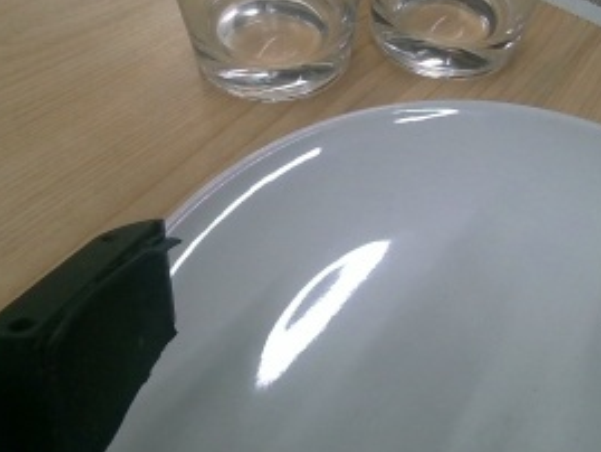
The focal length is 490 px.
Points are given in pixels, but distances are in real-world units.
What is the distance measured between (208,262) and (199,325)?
0.053 feet

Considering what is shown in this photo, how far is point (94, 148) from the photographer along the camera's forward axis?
0.18m

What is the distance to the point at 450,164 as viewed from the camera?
0.15 metres

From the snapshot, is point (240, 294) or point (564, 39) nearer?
point (240, 294)

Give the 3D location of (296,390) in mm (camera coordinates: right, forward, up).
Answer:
(-1, 124, -41)

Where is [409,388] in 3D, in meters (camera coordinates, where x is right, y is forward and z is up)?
(0.028, 0.125, -0.042)

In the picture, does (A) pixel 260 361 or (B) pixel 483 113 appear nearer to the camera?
(A) pixel 260 361

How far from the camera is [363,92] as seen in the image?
18.8cm

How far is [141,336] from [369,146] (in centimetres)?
9.3

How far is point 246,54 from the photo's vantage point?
17.0 centimetres

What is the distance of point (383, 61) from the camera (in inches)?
7.77

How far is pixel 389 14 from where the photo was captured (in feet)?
0.60

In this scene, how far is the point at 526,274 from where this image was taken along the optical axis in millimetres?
138

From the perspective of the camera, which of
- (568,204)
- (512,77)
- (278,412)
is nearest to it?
(278,412)

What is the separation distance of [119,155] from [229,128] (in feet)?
0.13

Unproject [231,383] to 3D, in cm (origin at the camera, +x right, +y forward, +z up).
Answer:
(-1.7, 12.3, -3.9)

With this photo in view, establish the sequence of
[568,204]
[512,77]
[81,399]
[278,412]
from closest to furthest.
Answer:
[81,399], [278,412], [568,204], [512,77]

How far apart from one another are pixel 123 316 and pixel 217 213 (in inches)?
2.39

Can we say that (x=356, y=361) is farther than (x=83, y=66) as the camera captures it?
No

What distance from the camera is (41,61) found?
0.20 metres

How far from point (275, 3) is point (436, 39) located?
66 mm

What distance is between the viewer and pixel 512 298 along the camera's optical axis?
0.14 meters

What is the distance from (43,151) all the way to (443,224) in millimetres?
139
